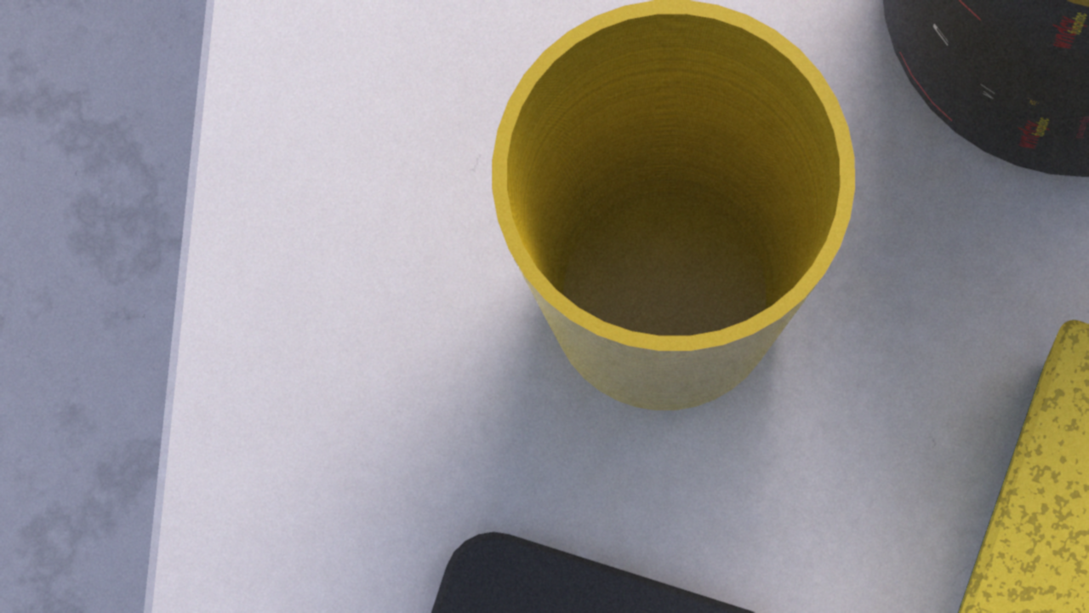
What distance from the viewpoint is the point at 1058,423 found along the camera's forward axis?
3.226ft

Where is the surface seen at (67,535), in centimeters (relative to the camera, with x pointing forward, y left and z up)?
(178.7, 18.3, -8.8)

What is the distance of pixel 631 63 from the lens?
95.4 cm

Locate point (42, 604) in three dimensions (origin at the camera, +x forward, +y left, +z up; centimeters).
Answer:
(178.0, 19.2, -11.4)

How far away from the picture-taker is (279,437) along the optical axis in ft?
3.351

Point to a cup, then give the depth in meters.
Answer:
(671, 195), 1.029 meters

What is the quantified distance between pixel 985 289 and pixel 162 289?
32.24 inches

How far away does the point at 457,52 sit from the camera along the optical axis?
104.2cm

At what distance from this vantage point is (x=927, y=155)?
103.5cm

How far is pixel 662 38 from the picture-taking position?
0.944 m

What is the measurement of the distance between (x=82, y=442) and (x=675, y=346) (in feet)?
2.964

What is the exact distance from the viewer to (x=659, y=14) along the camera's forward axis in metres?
0.932

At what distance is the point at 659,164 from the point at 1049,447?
106mm

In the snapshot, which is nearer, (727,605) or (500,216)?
(500,216)

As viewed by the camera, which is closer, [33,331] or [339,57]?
[339,57]

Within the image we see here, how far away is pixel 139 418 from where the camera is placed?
1.797 metres

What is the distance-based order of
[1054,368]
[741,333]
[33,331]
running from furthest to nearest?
1. [33,331]
2. [1054,368]
3. [741,333]

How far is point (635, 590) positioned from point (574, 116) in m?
0.110
